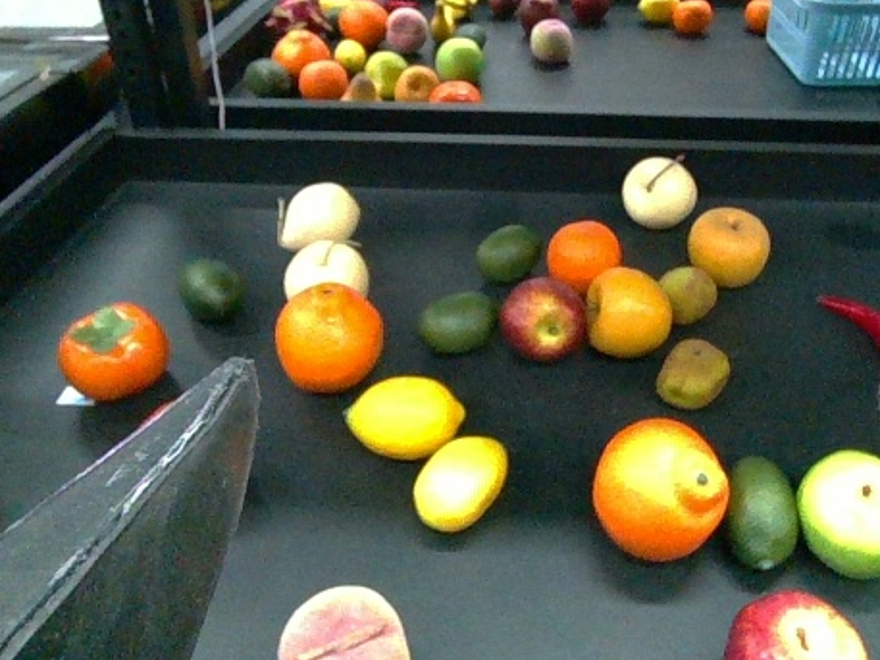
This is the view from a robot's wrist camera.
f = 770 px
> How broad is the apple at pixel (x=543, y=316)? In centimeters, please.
8.1
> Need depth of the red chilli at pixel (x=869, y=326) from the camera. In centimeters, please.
76.8
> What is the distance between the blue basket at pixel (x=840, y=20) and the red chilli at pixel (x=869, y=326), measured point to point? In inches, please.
31.9
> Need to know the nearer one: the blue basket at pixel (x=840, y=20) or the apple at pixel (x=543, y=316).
apple
